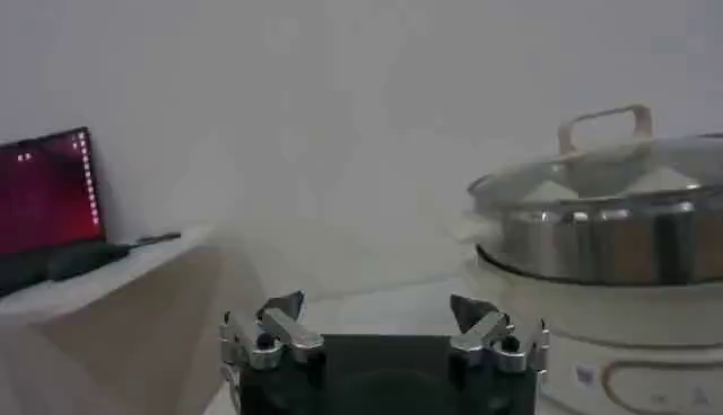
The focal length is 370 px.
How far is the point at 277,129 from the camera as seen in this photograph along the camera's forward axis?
2.348 ft

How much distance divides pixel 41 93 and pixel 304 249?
622 mm

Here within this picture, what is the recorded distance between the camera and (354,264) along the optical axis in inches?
30.09

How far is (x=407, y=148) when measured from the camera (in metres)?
0.694

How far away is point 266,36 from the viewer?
0.677 m

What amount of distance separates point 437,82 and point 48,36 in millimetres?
759

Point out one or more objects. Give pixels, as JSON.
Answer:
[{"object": "cover", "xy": [604, 170]}]

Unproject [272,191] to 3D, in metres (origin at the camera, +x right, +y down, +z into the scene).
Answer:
(-0.172, -0.034, 0.747)

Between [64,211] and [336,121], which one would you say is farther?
[64,211]

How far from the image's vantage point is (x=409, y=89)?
668 mm

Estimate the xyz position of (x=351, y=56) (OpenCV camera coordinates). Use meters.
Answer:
(-0.013, -0.271, 0.667)

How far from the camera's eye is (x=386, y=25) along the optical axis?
0.646 metres

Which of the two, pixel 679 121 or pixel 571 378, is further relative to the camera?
pixel 679 121

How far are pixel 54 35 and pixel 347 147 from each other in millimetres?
613

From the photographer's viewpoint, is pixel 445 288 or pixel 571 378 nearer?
pixel 571 378

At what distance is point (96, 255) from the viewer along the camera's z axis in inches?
22.65

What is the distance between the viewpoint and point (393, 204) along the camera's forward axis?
72.4 centimetres

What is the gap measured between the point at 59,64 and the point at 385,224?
2.369 feet
